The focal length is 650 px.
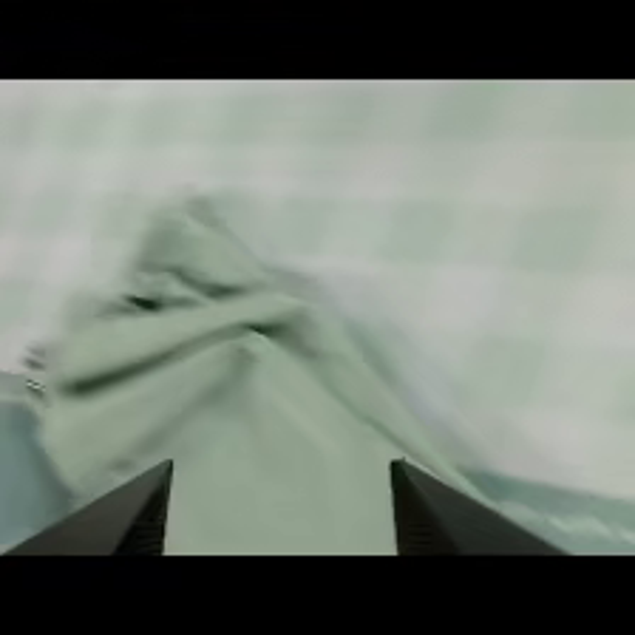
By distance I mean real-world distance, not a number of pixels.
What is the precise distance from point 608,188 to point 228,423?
9.64 inches

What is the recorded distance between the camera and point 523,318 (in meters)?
0.34

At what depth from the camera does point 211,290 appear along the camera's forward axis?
437mm

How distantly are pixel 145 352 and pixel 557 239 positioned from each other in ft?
0.82

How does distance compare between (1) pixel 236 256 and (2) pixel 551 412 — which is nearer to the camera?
(2) pixel 551 412

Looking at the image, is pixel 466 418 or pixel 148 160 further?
pixel 148 160

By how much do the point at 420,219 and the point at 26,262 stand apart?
0.34 meters

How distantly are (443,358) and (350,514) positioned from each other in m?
0.10

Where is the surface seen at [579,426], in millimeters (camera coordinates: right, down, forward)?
(150, 36, 321)

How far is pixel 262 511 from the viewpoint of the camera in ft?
1.24

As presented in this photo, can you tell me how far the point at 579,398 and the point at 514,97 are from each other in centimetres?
17.3

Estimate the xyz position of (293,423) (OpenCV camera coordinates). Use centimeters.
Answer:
(1.1, 4.1, 38.3)

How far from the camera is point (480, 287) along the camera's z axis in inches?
14.07

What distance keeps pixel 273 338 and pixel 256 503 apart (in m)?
0.10

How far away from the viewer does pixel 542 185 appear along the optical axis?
351 millimetres

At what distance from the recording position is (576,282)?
333 millimetres

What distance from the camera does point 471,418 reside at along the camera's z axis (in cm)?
34.7

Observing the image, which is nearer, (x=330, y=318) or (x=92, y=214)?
(x=330, y=318)

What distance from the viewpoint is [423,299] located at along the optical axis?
0.37 m

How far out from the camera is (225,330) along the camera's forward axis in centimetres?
40.8

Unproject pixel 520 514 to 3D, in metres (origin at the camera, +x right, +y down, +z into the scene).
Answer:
(0.123, 0.081, 0.328)
